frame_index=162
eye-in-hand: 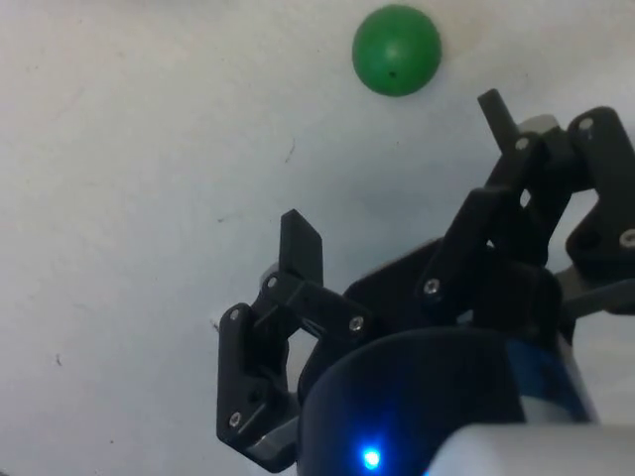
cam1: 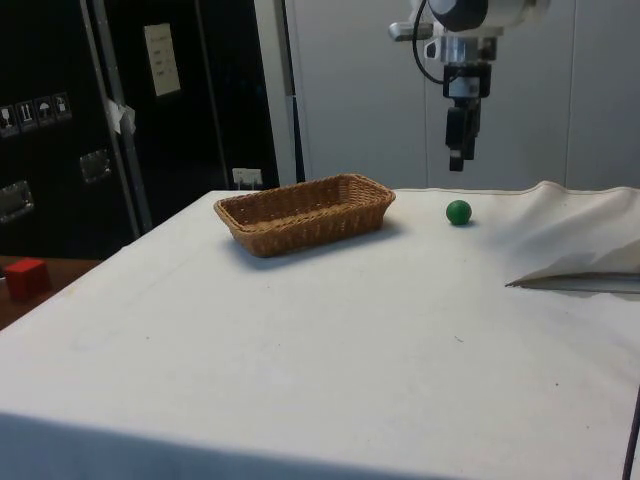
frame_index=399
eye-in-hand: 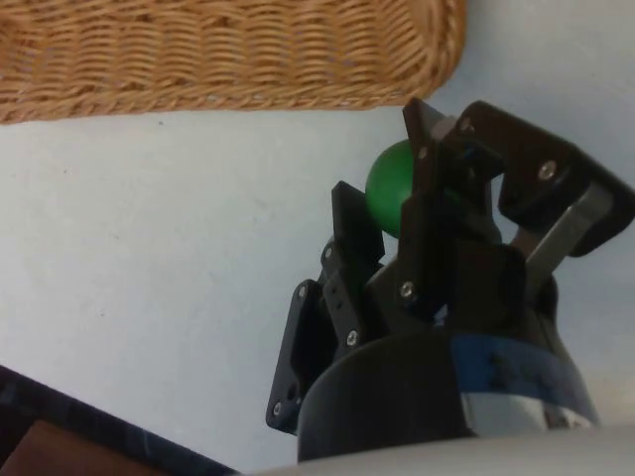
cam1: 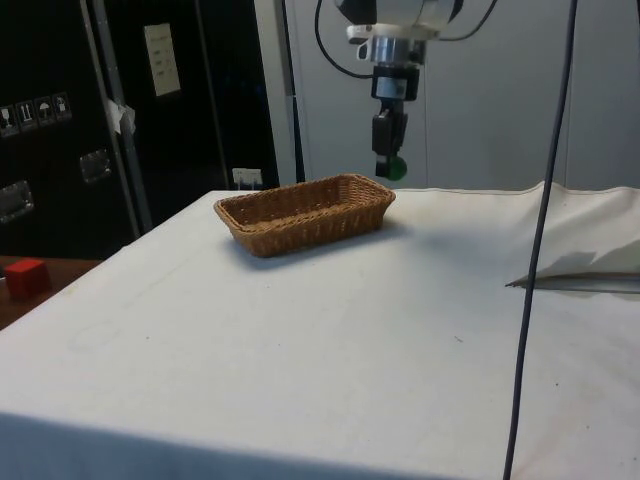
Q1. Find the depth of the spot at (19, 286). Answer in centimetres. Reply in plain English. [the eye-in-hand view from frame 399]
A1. Estimated at 55 centimeters.

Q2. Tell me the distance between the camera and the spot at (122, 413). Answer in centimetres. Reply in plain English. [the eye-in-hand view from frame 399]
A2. It's roughly 69 centimeters from the lens.

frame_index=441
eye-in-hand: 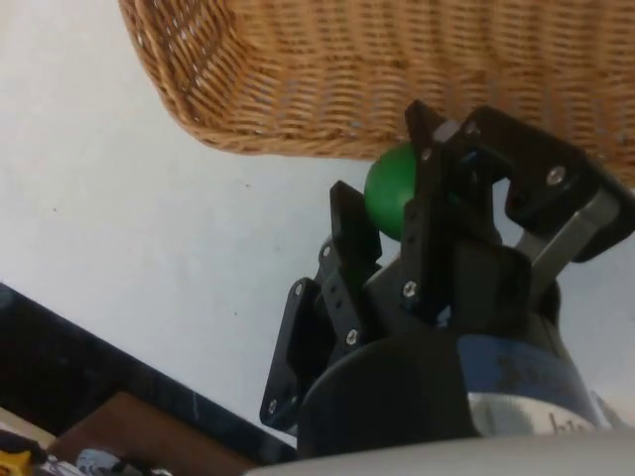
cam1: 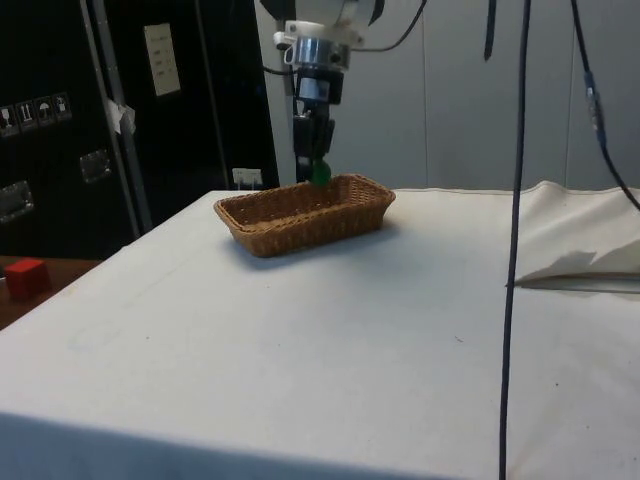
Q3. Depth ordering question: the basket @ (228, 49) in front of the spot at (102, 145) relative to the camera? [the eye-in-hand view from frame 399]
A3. yes

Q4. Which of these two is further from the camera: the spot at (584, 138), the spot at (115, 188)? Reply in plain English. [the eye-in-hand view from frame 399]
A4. The spot at (115, 188) is further.

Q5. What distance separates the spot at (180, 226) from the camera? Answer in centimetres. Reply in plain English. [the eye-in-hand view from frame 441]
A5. About 50 centimeters from the camera.

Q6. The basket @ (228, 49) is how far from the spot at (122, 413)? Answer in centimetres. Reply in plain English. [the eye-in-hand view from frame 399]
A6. My estimate is 51 centimeters.

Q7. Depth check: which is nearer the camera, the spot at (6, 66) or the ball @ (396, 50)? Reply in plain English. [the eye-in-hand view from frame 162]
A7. The closer one is the ball @ (396, 50).

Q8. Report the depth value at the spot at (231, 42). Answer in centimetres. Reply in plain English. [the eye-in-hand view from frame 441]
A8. Depth: 34 centimeters.

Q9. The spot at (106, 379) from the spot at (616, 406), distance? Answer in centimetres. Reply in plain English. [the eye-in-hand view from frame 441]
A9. I'd say 72 centimeters.

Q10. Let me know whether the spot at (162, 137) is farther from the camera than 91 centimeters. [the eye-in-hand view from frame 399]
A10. no

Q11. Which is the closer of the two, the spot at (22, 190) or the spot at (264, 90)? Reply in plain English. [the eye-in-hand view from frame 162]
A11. It looks like the spot at (264, 90) is nearer.

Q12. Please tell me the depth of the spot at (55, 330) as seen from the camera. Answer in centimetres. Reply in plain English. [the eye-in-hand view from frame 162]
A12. Roughly 50 centimeters from the viewpoint.

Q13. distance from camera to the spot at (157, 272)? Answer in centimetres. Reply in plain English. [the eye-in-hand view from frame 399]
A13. About 51 centimeters.

